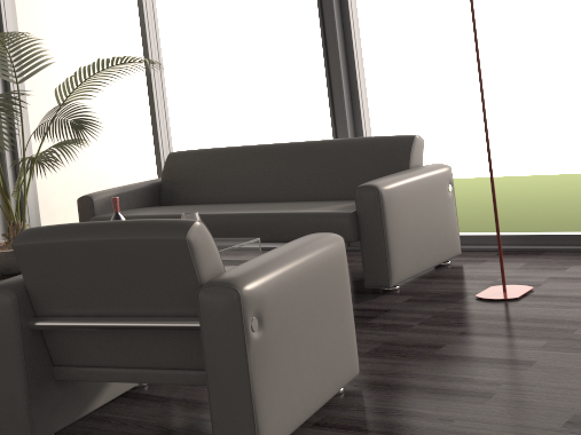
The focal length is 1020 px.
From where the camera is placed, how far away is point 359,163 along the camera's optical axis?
569 centimetres

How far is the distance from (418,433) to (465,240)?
2.99 metres

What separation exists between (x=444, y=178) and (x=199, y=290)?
9.24 feet

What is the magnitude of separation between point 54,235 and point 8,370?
47 centimetres

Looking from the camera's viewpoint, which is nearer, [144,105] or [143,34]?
[143,34]

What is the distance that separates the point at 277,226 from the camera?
522 centimetres

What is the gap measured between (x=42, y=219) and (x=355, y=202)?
418cm

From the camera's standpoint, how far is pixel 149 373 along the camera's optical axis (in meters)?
3.19

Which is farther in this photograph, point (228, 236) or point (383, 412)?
point (228, 236)

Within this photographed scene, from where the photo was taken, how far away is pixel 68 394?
342 cm

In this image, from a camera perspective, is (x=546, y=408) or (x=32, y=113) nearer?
(x=546, y=408)

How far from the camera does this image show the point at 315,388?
3.28m

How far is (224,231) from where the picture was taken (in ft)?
17.8

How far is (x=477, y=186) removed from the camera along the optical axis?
29.1 ft

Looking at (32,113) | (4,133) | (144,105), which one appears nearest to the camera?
(4,133)

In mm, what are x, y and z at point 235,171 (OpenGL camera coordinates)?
(-335, 283, -6179)

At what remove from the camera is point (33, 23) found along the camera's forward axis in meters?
8.37

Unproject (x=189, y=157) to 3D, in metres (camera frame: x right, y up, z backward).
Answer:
(-0.64, 0.38, -6.44)

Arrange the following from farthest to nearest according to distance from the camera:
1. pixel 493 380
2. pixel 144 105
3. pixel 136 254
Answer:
pixel 144 105, pixel 493 380, pixel 136 254

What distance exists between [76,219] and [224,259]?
4.04 metres

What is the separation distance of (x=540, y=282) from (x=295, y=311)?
83.9 inches

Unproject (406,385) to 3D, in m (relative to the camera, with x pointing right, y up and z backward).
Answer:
(0.39, -0.57, -3.59)

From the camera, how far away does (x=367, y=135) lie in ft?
20.6
